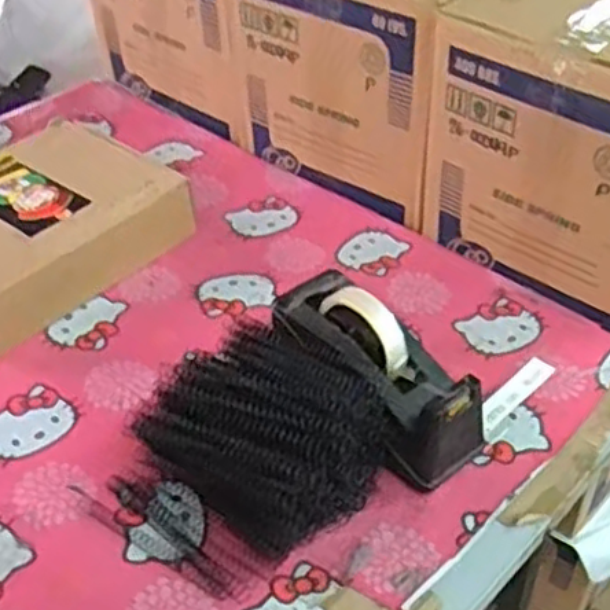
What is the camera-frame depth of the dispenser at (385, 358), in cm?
73.2
